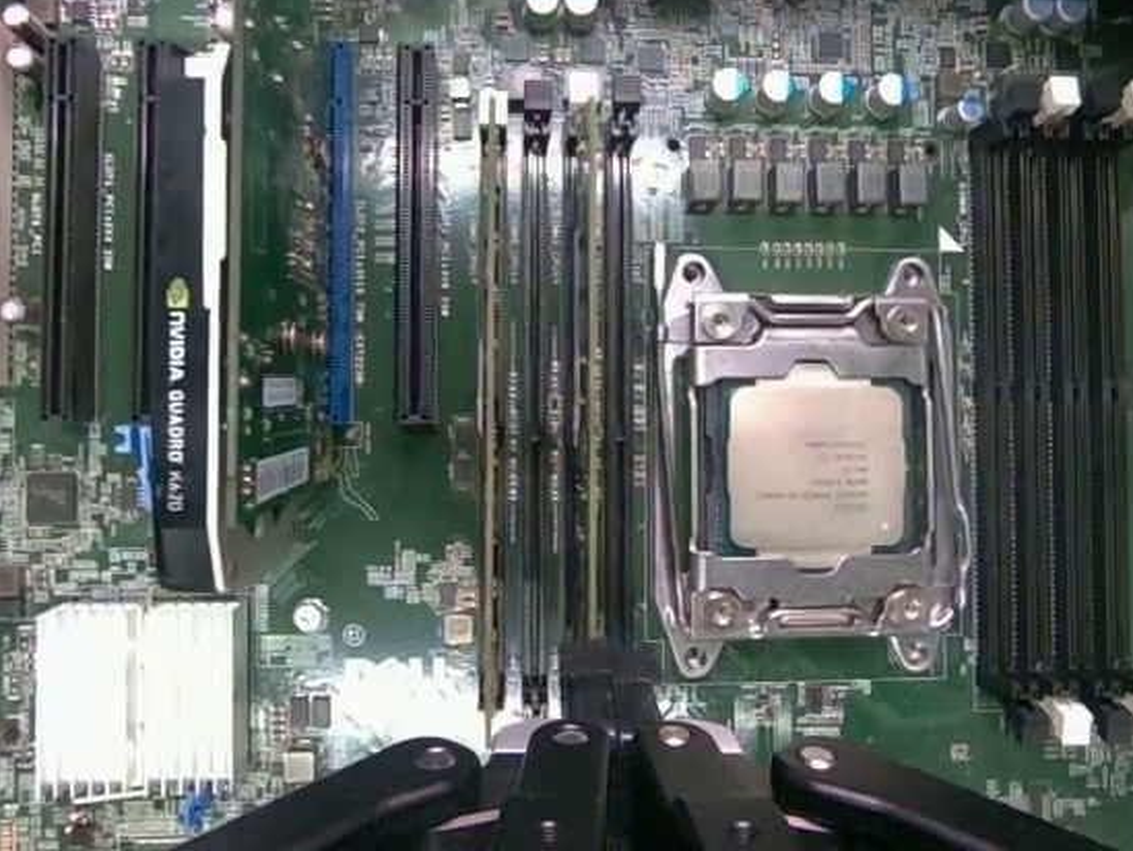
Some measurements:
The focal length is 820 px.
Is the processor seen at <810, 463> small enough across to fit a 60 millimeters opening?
yes
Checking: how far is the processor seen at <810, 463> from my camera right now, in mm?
196 millimeters
